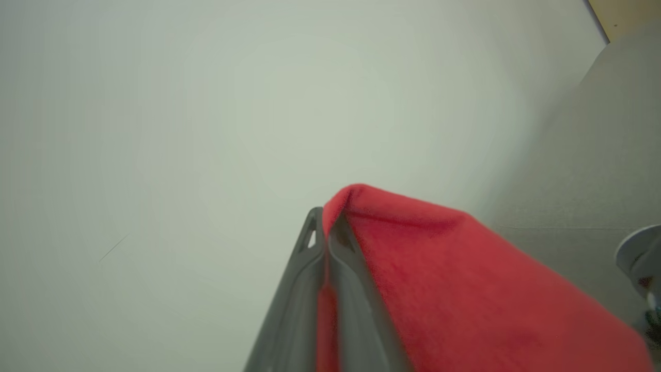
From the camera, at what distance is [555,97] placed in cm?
101.4

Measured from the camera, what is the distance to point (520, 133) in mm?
918

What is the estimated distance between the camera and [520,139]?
0.901 meters
